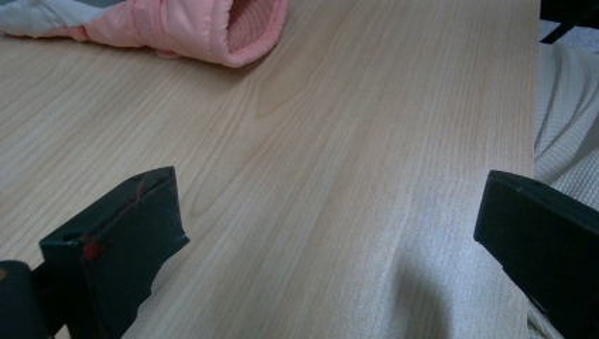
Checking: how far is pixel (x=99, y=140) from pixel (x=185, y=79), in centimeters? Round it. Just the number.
5
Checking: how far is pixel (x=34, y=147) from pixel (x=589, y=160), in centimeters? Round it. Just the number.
29
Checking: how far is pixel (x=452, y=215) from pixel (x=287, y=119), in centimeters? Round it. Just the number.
9
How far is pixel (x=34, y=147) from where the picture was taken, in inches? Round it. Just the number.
6
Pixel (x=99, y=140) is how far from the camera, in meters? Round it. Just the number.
0.15
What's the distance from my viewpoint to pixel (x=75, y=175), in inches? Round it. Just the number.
5
